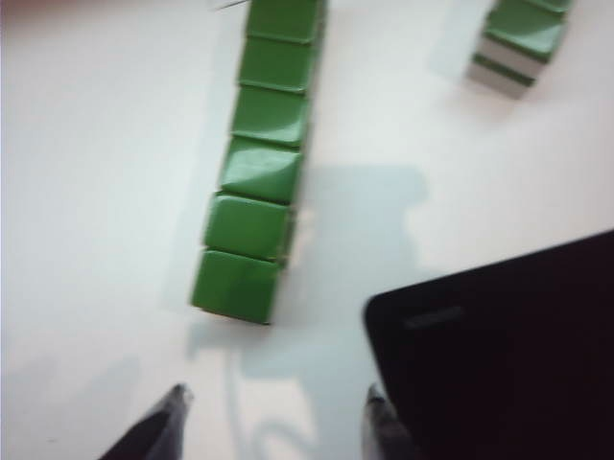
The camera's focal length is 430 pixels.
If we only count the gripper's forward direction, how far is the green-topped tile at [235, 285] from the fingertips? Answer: roughly 0.124 m
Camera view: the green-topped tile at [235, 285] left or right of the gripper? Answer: left
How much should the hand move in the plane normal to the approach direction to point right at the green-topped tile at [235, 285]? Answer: left by 0.034 m, then down by 0.058 m
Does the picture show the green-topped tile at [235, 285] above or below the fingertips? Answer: above
